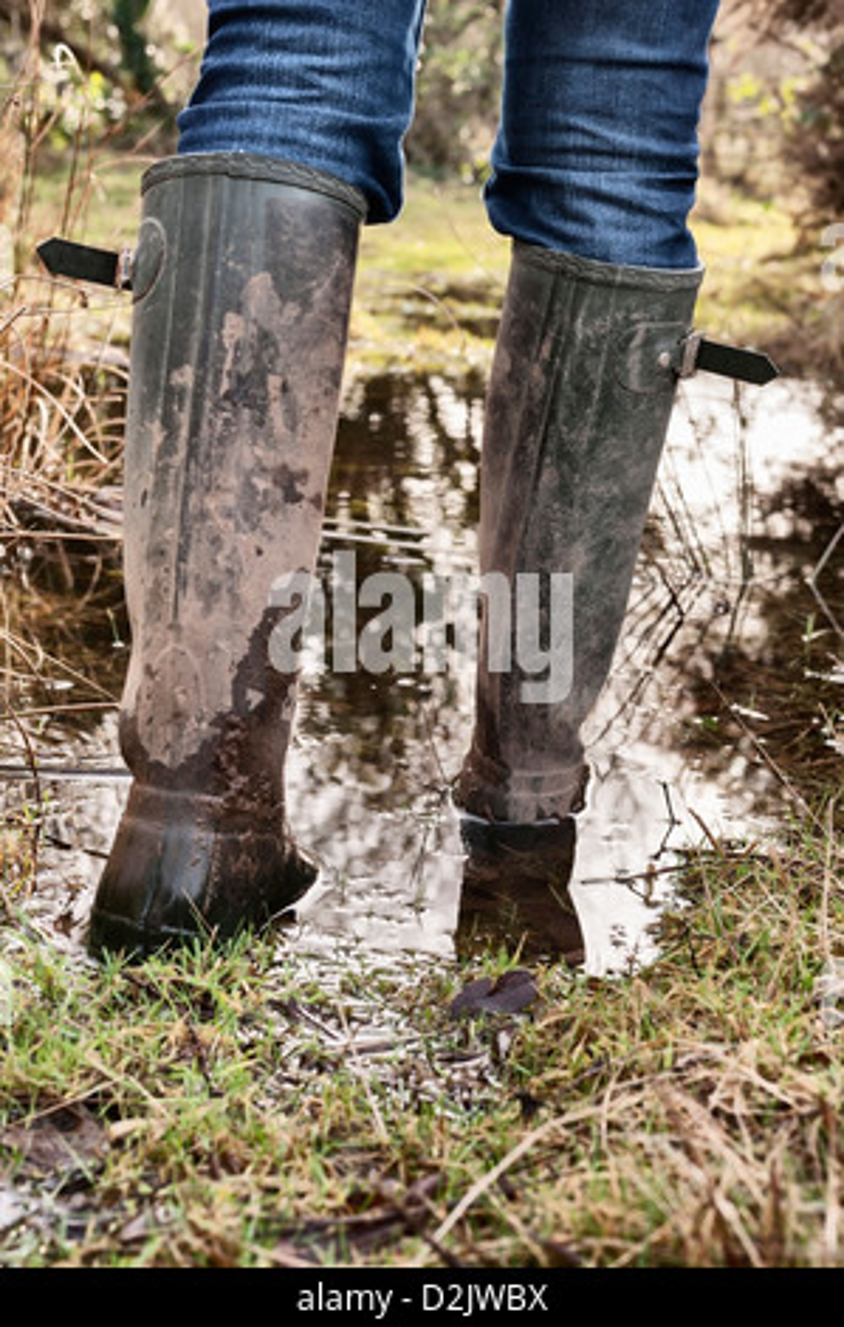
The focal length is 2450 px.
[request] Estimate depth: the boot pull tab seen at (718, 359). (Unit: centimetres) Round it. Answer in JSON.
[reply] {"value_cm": 129}
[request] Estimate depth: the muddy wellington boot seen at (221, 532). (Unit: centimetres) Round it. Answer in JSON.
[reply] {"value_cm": 118}
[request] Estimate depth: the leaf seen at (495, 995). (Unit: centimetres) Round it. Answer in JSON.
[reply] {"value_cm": 115}
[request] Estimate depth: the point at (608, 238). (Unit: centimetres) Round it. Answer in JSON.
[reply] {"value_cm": 126}
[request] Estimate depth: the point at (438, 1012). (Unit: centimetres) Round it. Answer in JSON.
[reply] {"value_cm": 114}
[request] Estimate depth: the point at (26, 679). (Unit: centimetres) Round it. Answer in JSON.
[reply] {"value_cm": 148}
